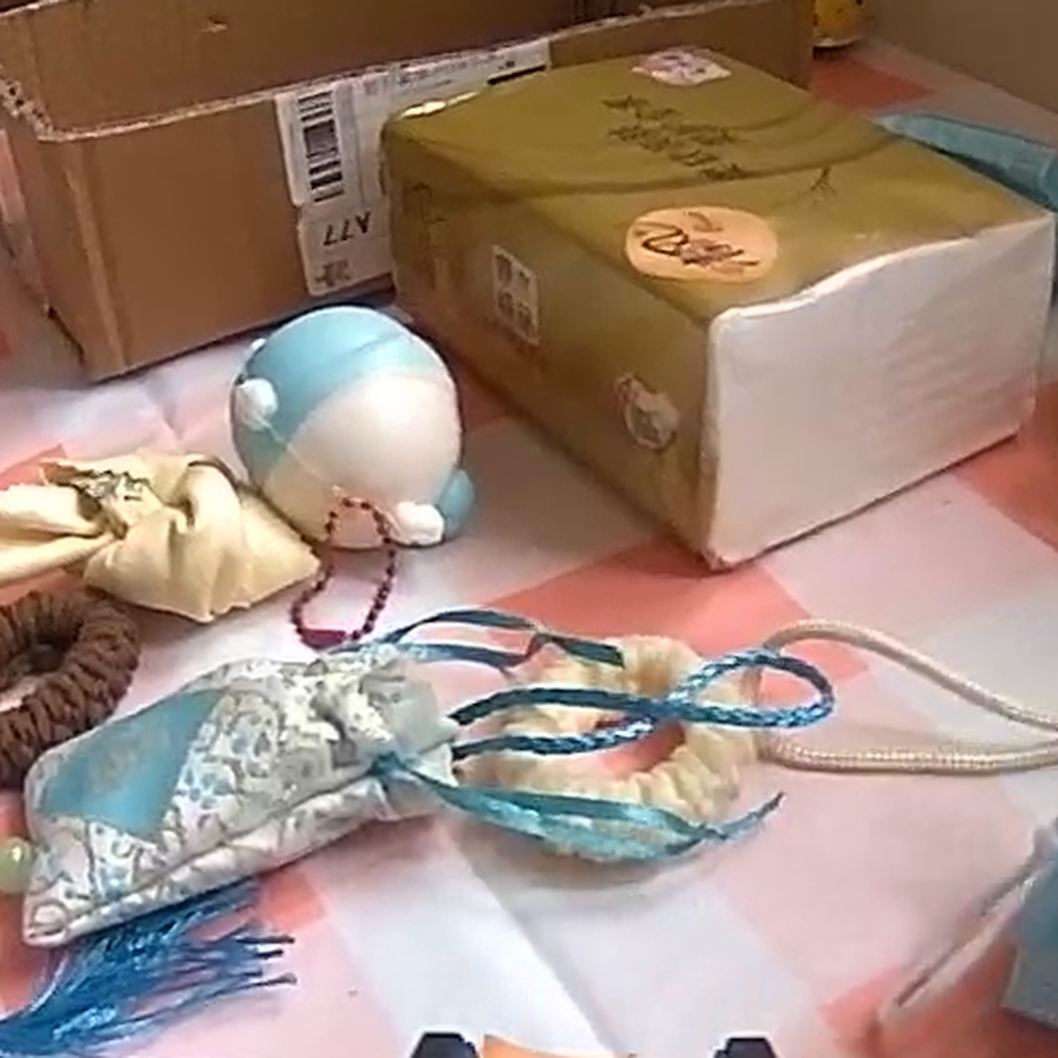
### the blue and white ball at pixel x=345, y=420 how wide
4.5 centimeters

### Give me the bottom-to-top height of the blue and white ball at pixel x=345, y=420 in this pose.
4.3 centimeters

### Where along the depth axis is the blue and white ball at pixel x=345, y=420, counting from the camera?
27.8 centimeters

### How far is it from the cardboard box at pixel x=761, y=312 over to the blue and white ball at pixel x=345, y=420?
8.2 centimeters

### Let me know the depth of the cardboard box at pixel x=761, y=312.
25.9 centimeters

